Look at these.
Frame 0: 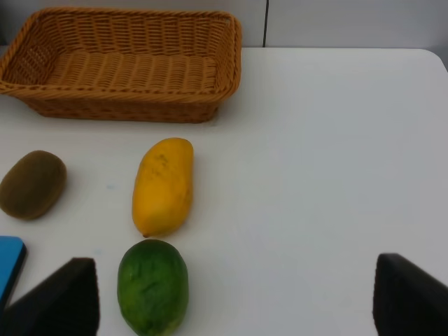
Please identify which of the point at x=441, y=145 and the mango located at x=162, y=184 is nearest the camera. the mango located at x=162, y=184
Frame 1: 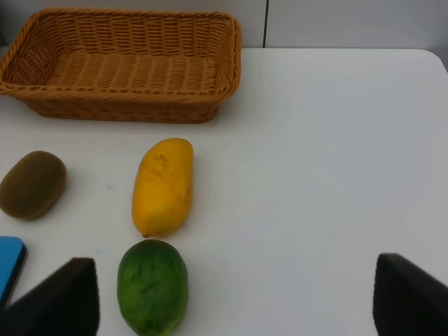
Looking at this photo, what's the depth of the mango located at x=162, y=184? approx. 16.0 in
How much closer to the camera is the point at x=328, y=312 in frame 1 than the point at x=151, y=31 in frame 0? 8.2 in
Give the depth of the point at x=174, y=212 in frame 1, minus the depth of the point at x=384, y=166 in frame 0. -3.1 in
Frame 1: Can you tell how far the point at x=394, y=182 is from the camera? approx. 18.5 in
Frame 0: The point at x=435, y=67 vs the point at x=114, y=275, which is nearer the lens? the point at x=114, y=275
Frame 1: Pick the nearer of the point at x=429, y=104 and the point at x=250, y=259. the point at x=250, y=259
